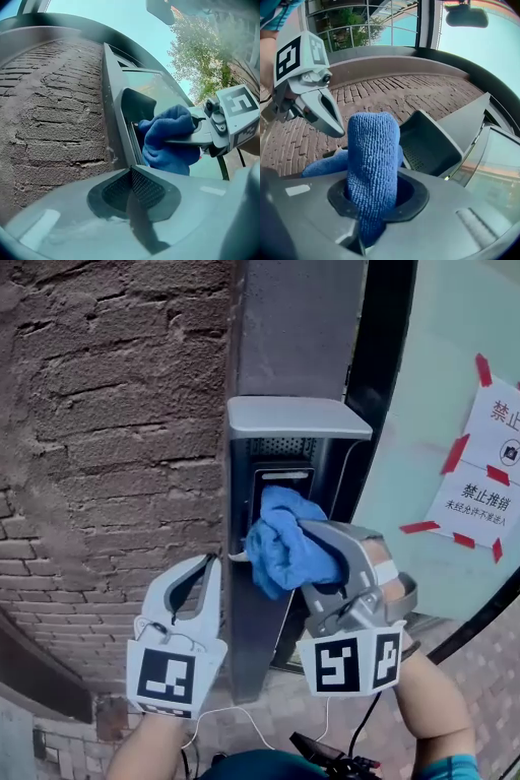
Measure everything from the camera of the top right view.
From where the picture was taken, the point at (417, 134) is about 19 centimetres away.
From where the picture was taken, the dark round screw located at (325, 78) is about 10 centimetres away.
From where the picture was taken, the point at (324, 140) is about 30 centimetres away.
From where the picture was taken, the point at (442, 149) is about 14 centimetres away.
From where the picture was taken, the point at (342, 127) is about 14 centimetres away.
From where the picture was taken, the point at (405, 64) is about 80 centimetres away.
